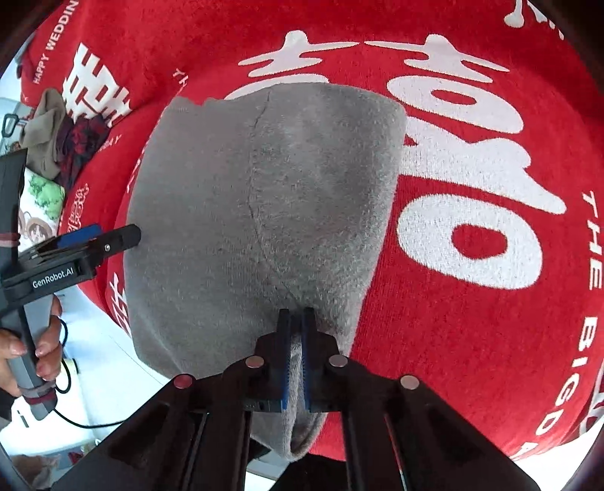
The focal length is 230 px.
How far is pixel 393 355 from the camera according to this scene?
0.130m

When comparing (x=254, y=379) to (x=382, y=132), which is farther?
(x=382, y=132)

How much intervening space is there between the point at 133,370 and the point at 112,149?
1.242m

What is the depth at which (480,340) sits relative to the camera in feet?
0.361

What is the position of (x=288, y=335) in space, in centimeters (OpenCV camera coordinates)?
(-0.4, 3.3, 9.6)

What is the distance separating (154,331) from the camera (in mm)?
156

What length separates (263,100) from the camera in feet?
0.468

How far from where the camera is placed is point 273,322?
0.120 m

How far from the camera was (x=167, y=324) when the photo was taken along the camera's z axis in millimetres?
148

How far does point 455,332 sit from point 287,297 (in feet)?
0.355

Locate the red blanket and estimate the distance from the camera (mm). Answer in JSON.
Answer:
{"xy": [490, 321], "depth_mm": 109}

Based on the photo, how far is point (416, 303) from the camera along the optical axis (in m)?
0.129

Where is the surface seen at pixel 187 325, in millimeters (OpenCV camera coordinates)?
(-74, 45, 141)

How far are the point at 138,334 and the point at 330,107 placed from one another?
0.785 feet

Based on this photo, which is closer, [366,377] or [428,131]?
[366,377]

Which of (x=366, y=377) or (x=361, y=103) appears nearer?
(x=366, y=377)

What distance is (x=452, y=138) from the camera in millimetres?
127

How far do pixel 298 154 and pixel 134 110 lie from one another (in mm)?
548
